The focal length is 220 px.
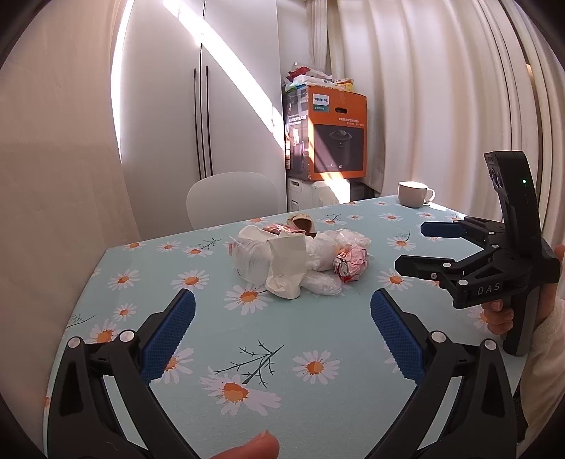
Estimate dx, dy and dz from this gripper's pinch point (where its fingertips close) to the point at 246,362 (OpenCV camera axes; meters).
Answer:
(-0.033, 0.089, 0.045)

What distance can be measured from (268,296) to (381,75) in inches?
54.86

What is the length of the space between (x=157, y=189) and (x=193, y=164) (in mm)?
245

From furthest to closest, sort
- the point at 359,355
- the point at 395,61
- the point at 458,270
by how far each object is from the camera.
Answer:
the point at 395,61 > the point at 359,355 > the point at 458,270

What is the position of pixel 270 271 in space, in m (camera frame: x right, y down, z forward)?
(-0.015, 0.053, 0.273)

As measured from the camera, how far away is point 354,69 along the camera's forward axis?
113.2 cm

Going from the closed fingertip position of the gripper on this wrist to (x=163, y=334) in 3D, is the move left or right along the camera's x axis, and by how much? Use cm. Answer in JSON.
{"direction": "left", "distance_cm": 4.9}

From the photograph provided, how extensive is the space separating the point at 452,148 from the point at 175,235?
1.172 m

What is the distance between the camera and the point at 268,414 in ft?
0.409

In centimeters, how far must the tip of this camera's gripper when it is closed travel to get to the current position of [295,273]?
13.9

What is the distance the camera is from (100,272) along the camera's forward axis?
0.307 m

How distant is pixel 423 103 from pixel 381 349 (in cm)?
116.6

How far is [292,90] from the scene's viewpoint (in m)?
1.081

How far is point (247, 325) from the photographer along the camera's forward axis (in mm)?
221

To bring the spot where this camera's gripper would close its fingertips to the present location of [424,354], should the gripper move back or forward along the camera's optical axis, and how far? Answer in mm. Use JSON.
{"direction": "back", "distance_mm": 73}

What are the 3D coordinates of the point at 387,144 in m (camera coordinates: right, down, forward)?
(0.629, -0.508, 1.113)

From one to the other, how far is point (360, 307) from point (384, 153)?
4.045 feet

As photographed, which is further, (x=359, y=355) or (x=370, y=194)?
(x=370, y=194)

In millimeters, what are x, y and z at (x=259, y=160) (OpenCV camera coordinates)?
(-132, -414, 1253)

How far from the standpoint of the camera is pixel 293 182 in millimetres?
1327

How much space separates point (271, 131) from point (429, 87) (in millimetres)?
955

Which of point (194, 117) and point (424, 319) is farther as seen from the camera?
point (194, 117)

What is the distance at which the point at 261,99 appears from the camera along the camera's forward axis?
3.682ft

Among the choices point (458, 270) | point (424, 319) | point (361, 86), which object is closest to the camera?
point (458, 270)

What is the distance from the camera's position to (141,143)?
3.037 ft

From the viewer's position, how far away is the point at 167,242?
43.2 centimetres

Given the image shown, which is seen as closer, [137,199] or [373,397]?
[373,397]
